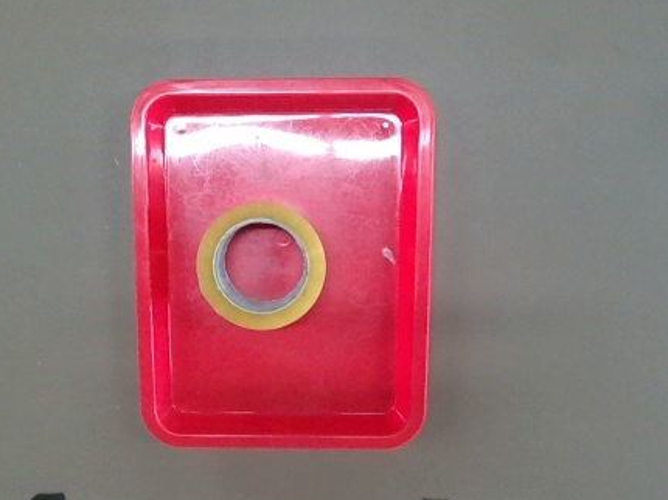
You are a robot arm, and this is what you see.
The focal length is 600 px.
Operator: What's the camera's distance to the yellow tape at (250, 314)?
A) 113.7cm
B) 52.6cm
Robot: B)
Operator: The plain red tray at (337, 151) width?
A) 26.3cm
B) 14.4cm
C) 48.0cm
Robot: A)
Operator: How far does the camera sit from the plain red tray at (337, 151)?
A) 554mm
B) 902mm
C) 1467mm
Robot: A)
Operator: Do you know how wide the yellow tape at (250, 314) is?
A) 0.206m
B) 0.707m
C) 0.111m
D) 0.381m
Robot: C)
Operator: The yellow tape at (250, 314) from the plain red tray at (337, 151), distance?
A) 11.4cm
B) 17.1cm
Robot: B)
